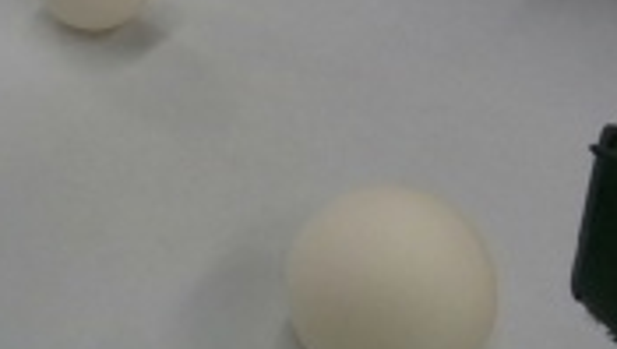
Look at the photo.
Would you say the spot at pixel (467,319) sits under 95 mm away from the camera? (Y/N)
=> N
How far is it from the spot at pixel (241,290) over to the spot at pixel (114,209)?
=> That's roughly 3.6 cm.
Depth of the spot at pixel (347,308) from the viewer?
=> It's roughly 14.7 cm from the lens.
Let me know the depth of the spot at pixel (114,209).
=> It's about 18.2 cm away.
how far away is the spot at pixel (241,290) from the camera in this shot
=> The spot at pixel (241,290) sits about 17.6 cm away.
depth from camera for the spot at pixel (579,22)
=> It's 32.3 cm away.
